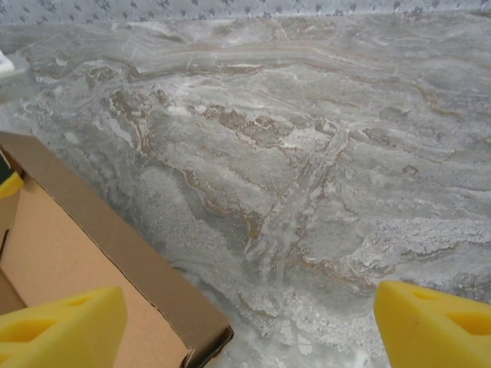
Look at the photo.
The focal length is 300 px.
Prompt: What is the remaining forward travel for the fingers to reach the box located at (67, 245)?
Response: 0.142 meters.

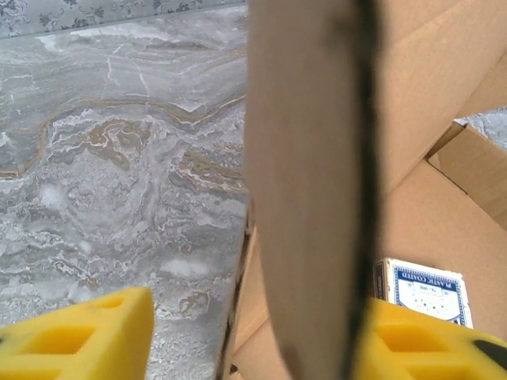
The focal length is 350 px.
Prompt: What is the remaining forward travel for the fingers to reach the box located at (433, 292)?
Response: 0.126 meters.

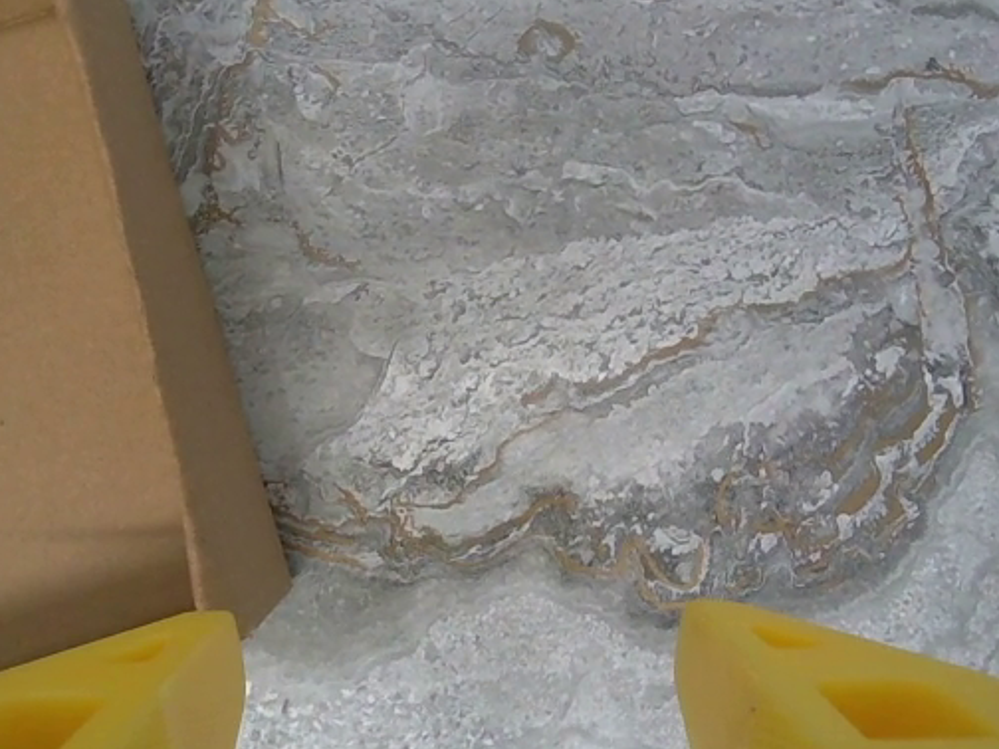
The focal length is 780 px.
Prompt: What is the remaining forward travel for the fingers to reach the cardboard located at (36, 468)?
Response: 0.092 meters.

